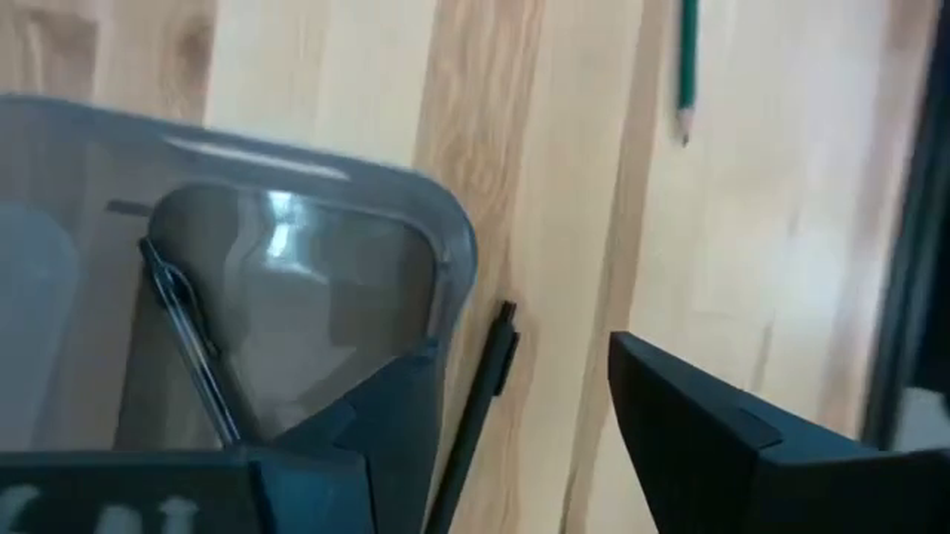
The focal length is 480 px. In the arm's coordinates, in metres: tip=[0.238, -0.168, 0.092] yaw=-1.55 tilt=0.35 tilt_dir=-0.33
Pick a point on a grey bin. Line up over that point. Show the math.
Grey bin: pixel (318, 242)
Going straight down, the gripper lands at: (474, 310)
Offset right in the picture ≈ -0.067 m
Offset up in the picture ≈ 0.030 m
Picture right, in the arm's axes = (cos(yaw), sin(yaw)) = (cos(-1.55), sin(-1.55)) = (0.021, -1.000)
Picture up, in the arm's axes = (-sin(yaw), cos(yaw)) = (1.000, 0.021)
Move = offset right · picture right + offset up · picture up = -0.067 · (0.021, -1.000) + 0.030 · (1.000, 0.021) = (0.029, 0.068) m
Goal = tip + move = (0.238, -0.168) + (0.029, 0.068) = (0.267, -0.100) m
Length of the move = √(0.029² + 0.068²) = 0.074 m
Lined up already (within 0.02 m)? 0.074 ≥ 0.02, so no
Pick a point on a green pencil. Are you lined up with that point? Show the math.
Green pencil: pixel (688, 117)
Going straight down, the gripper lands at: (474, 310)
Offset right in the picture ≈ 0.099 m
Offset up in the picture ≈ 0.088 m
Picture right, in the arm's axes = (cos(yaw), sin(yaw)) = (cos(-1.55), sin(-1.55)) = (0.021, -1.000)
Picture up, in the arm's axes = (-sin(yaw), cos(yaw)) = (1.000, 0.021)
Move = offset right · picture right + offset up · picture up = 0.099 · (0.021, -1.000) + 0.088 · (1.000, 0.021) = (0.090, -0.097) m
Goal = tip + move = (0.238, -0.168) + (0.090, -0.097) = (0.328, -0.265) m
Length of the move = √(0.090² + (-0.097)²) = 0.132 m
Lined up (within 0.02 m)? 0.132 ≥ 0.02, so no
